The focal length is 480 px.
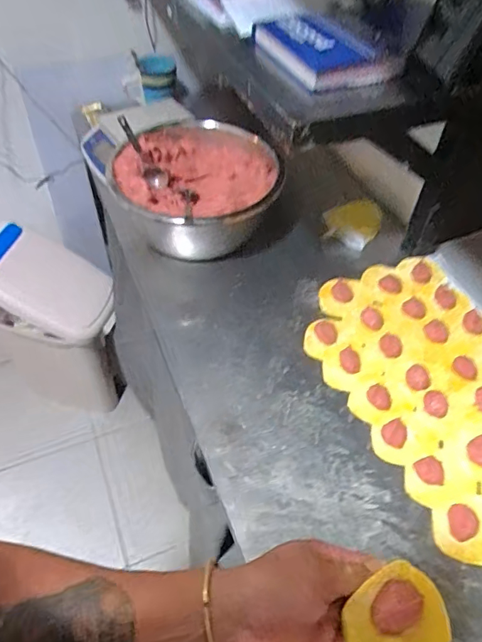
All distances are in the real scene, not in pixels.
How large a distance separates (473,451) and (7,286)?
1009 mm

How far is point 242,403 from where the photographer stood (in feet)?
2.14

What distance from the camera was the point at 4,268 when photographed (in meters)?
1.14

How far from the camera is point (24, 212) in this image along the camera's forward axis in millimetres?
1171

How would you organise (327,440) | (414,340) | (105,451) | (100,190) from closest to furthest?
1. (327,440)
2. (414,340)
3. (100,190)
4. (105,451)

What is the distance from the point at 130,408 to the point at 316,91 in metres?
1.11

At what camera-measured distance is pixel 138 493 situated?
1437 millimetres

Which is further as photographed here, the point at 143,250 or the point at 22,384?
the point at 22,384

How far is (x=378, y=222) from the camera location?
862 mm

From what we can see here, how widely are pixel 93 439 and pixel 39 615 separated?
1211 mm

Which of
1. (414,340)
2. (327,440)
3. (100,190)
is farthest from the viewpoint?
(100,190)

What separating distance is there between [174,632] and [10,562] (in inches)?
5.25

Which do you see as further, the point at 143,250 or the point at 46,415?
the point at 46,415

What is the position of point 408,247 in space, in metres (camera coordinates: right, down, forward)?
(0.297, -0.130, 0.861)

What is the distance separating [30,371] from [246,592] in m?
1.35

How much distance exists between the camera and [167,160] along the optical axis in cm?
83.4

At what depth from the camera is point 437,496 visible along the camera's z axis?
0.58m

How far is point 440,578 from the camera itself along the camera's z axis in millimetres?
521

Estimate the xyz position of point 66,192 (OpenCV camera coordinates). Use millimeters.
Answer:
(-408, -302, 1133)

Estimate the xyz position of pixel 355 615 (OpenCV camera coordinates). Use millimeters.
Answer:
(84, 216, 354)

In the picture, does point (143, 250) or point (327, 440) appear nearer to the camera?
point (327, 440)

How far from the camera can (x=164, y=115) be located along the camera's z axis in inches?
41.20

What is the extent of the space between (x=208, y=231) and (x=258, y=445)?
1.099 ft
